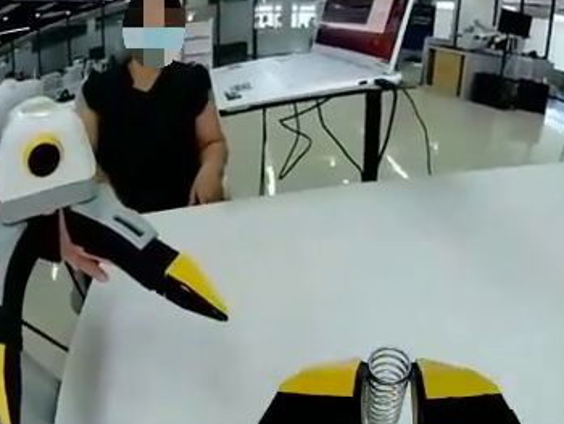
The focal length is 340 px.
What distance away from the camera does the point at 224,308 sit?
0.678ft

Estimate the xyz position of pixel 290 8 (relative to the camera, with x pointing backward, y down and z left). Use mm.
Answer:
(-4576, -3066, 53)

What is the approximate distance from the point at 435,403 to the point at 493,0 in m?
6.211

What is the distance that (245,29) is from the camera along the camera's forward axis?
4.742 m

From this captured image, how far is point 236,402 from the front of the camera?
21.8 centimetres

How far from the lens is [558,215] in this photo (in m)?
0.381

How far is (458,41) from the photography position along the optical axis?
4.145 metres

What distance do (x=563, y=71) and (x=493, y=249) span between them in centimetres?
520.5

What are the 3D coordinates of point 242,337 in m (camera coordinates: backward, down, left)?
(-0.273, 0.103, 0.037)

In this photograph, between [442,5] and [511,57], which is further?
[442,5]

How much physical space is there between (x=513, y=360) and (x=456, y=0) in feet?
19.303

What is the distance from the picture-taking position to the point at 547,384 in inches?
6.90

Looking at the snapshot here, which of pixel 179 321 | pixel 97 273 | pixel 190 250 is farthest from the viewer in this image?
pixel 190 250

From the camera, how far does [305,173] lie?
226.0 centimetres

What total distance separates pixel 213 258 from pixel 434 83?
15.896ft

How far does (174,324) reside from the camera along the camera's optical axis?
0.292 meters

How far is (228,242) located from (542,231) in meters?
0.406

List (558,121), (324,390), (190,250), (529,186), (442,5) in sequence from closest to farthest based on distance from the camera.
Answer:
1. (324,390)
2. (190,250)
3. (529,186)
4. (558,121)
5. (442,5)

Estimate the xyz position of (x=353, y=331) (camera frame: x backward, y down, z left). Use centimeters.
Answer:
(-26.6, 9.8, -5.6)

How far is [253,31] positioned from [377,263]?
17.143ft

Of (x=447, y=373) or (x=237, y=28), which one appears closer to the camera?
(x=447, y=373)

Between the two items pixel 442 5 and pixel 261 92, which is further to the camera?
pixel 442 5

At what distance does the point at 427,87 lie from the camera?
173.36 inches
